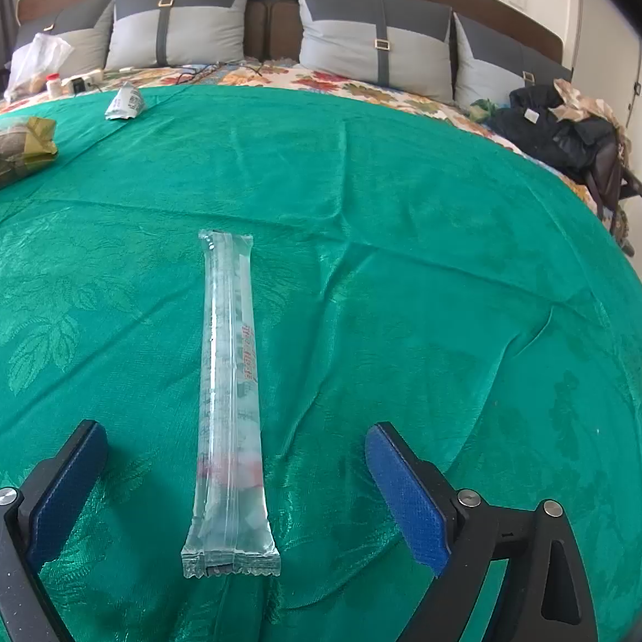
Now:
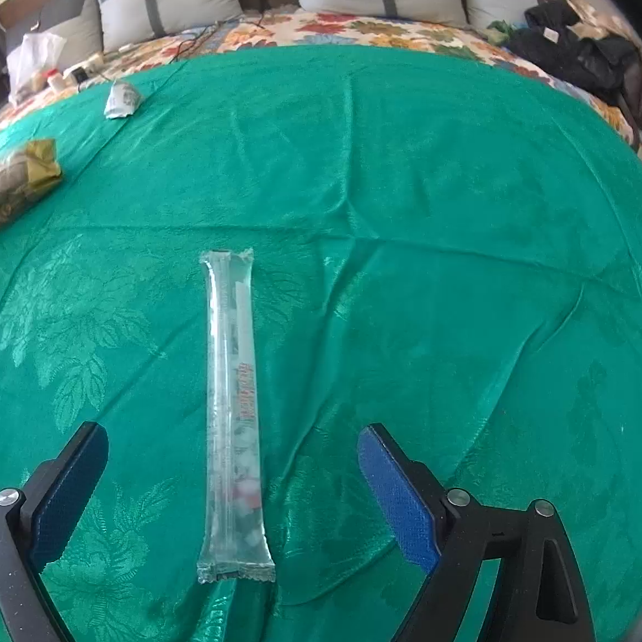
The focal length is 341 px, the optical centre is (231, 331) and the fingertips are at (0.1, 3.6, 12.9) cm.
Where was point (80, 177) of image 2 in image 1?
[73, 162]
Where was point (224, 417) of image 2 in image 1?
[225, 381]
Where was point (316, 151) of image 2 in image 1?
[312, 173]
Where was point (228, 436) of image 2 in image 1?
[230, 401]
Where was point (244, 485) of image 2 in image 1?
[244, 456]
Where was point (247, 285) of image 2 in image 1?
[248, 262]
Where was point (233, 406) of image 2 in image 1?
[234, 370]
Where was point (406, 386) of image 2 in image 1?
[404, 372]
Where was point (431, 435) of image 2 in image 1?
[431, 419]
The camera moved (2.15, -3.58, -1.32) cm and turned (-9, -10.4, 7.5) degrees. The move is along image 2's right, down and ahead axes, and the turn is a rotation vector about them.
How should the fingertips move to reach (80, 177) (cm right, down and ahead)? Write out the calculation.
Same point in image 1: (73, 162)
Lens distortion: large, but it has little effect on this depth
Corrected for the turn = (73, 162) rotated by (9, 10.4, -7.5) degrees = (109, 124)
Parallax in y = 124 − 177 = -53 px
Pixels from centre = 124 − 331 = -207 px
Depth = (focal length × move down − pixels from centre × move ahead) / parallax = (341 × (-3.58) − (-207) × (-1.32)) / (-53) = (-1220.78 − 273.24) / (-53) = -1494.02 / (-53) = 28.2 cm
Right of the camera ≈ -14.7 cm
Down from the camera ≈ -14.9 cm
Offset = (right, down, depth) − fingertips = (-14.7, -14.9, 28.2) − (0.1, 3.6, 12.9) = (-14.8, -18.5, 15.3) cm
Between the fingers? no
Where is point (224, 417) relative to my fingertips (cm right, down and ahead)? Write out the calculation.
Same point in image 1: (225, 381)
Lens distortion: small
Corrected for the turn = (225, 381) rotated by (9, 10.4, -7.5) degrees = (290, 324)
Parallax in y = 324 − 417 = -93 px
Pixels from centre = 324 − 331 = -7 px
Depth = (focal length × move down − pixels from centre × move ahead) / parallax = (341 × (-3.58) − (-7) × (-1.32)) / (-93) = (-1220.78 − 9.24) / (-93) = -1230.02 / (-93) = 13.2 cm
Right of the camera = (x − centre x) × depth / focal length = (224 − 231) × 13.2 / 341 = -0.3 cm
Down from the camera = (y − centre y) × depth / focal length = (417 − 331) × 13.2 / 341 = 3.3 cm
Offset = (right, down, depth) − fingertips = (-0.3, 3.3, 13.2) − (0.1, 3.6, 12.9) = (-0.4, -0.3, 0.3) cm
Between the fingers? yes
